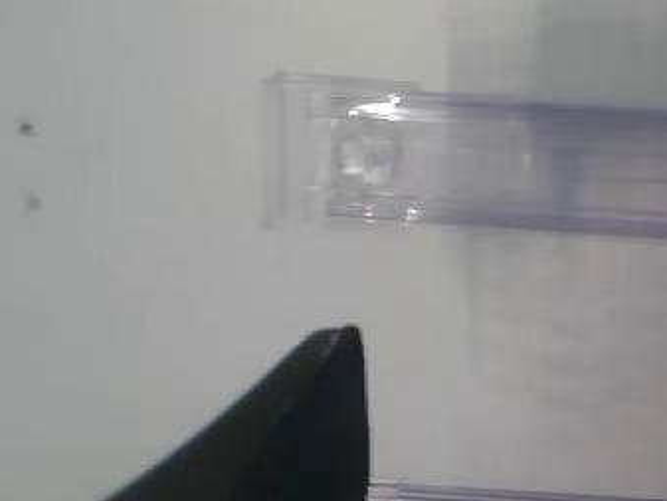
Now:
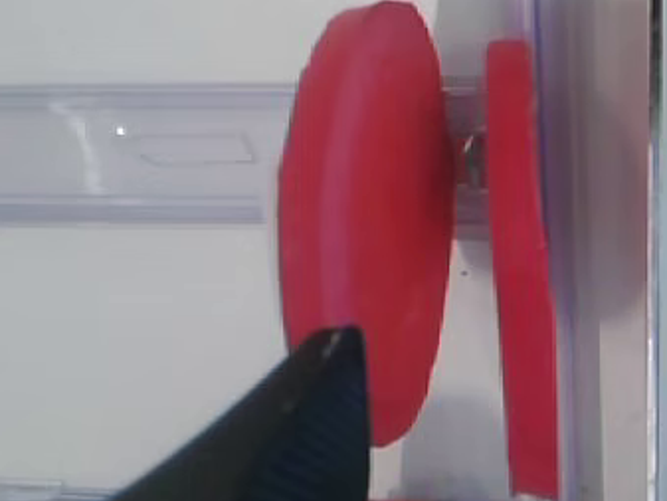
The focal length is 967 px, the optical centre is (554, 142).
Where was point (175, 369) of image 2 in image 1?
[562, 375]
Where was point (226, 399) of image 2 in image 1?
[606, 405]
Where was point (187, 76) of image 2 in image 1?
[644, 99]
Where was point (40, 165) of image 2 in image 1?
[476, 173]
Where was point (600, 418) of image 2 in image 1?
out of view
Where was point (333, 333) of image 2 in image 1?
on the gripper
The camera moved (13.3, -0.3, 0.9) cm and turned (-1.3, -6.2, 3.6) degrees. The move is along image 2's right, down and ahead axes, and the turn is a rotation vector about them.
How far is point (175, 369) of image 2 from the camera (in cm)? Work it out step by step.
Match in image 1: (562, 375)
Lens distortion: small
With the camera's turn undone = (562, 375) rotated by (1.3, 6.2, -3.6) degrees = (681, 349)
Shift in x = 681 - 175 = 506 px
Pixels from centre = 681 - 554 = 127 px
Depth = (focal length * move right - pixels from centre * move ahead) / shift = (967 * 13.3 - 127 * 0.9) / 506 = (12861.1 - 114.3) / 506 = 12746.8 / 506 = 25.2 cm
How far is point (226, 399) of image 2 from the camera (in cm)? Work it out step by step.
Match in image 1: (606, 405)
Lens distortion: small
With the camera's turn undone = (606, 405) rotated by (1.3, 6.2, -3.6) degrees = (727, 378)
Shift in x = 727 - 226 = 501 px
Pixels from centre = 727 - 554 = 173 px
Depth = (focal length * move right - pixels from centre * move ahead) / shift = (967 * 13.3 - 173 * 0.9) / 501 = (12861.1 - 155.7) / 501 = 12705.4 / 501 = 25.4 cm
